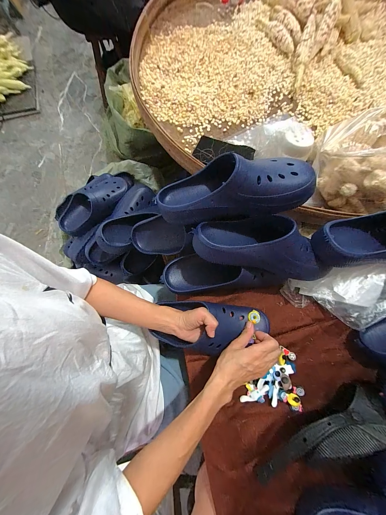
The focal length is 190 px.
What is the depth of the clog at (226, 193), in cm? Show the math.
Endpoints: (156, 195), (315, 175)
Real size ~ 28.1 cm
Size in pixels = sqrt((315 - 156)**2 + (195 - 175)**2) = 160 px
Distance = focal length * real size / size in pixels = 190 * 28.1 / 160 = 33.4 cm
